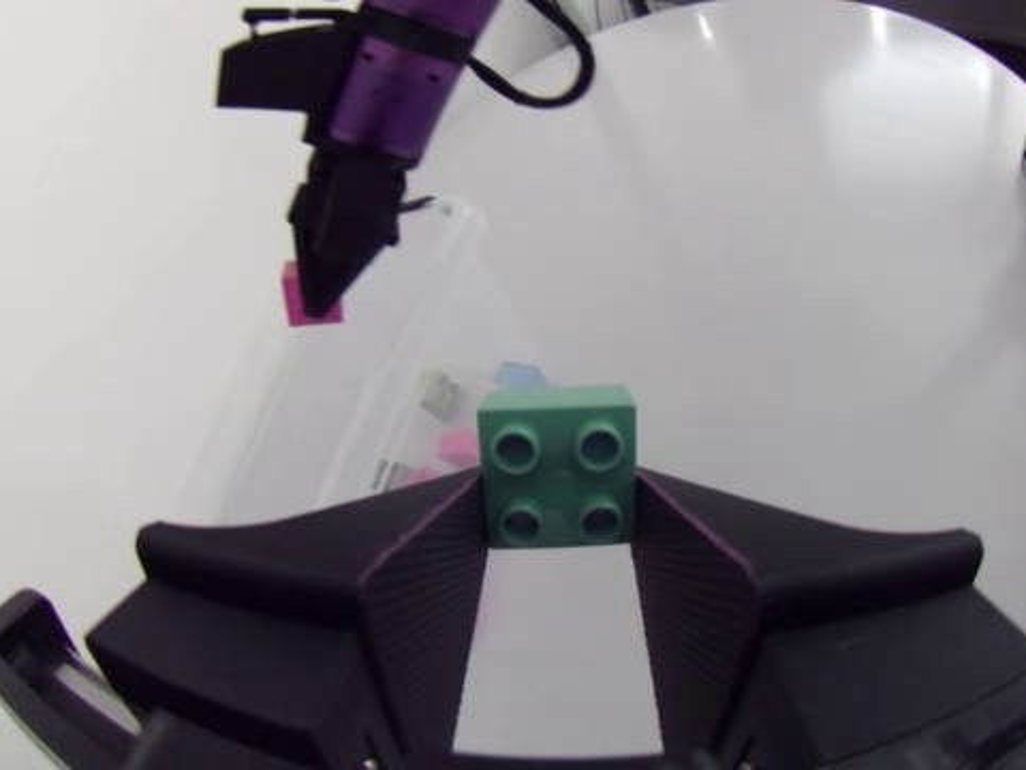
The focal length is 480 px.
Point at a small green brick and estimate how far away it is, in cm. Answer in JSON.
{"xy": [558, 430], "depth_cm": 9.5}
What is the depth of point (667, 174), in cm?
47.9
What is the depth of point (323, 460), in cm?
35.8
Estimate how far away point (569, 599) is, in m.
0.294
